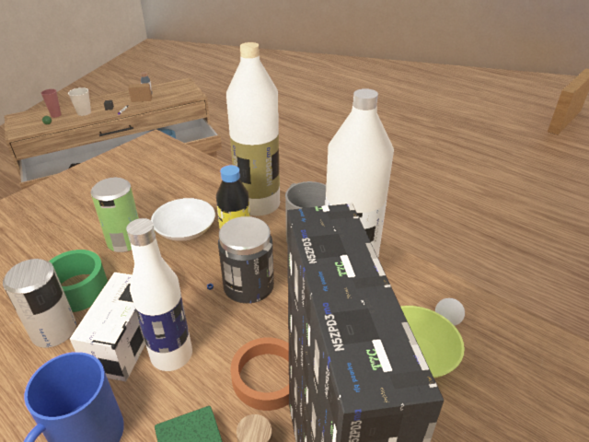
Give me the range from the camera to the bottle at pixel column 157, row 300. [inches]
22.7
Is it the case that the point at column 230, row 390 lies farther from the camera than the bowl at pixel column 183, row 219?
no
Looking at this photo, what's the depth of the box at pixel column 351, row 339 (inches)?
12.5
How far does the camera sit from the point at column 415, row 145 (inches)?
111.7
